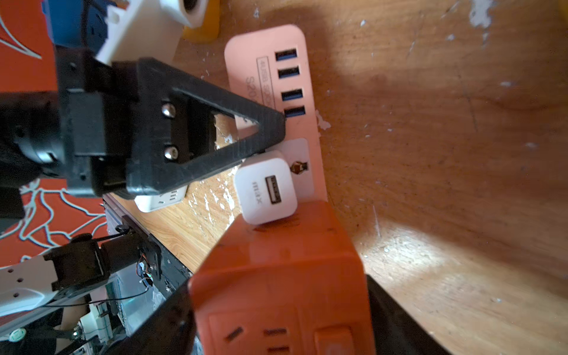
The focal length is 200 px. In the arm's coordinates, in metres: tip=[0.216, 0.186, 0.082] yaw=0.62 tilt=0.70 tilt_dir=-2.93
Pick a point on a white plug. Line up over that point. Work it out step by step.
White plug: at (265, 187)
Going straight down, the gripper lands at: (279, 286)
Offset right in the image ≈ -0.012 m
Offset up in the image ≈ 0.043 m
Image right, in the arm's axes = (cos(yaw), sin(yaw)) = (cos(0.62), sin(0.62)) = (0.814, 0.581)
Image up, in the arm's axes = (-sin(yaw), cos(yaw)) = (-0.581, 0.814)
Move = offset right × image right + offset up × image up = -0.012 × (0.814, 0.581) + 0.043 × (-0.581, 0.814) = (-0.035, 0.028) m
Goal = tip + move = (0.216, 0.186) + (-0.035, 0.028) = (0.181, 0.214) m
Length of the move = √((-0.035)² + 0.028²) = 0.045 m
Already lined up (within 0.02 m)? 0.045 ≥ 0.02, so no
